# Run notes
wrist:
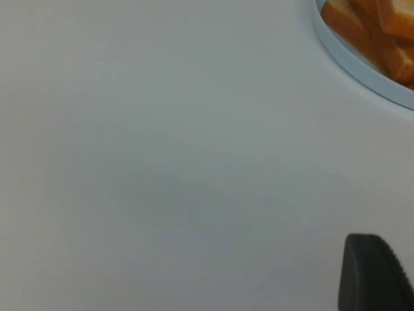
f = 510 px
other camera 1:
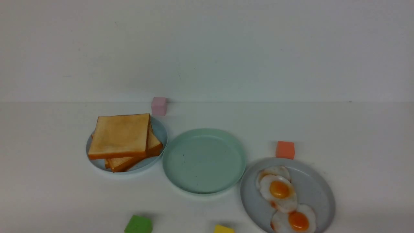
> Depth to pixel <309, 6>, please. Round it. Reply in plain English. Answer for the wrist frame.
The depth is 41 cm.
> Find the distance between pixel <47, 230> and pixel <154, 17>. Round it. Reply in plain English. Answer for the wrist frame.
I'd say 18 cm.
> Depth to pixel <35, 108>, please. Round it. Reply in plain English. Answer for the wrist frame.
Depth: 28 cm.
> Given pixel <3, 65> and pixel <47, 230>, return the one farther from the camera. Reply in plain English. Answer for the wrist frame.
Pixel <3, 65> is the more distant one.
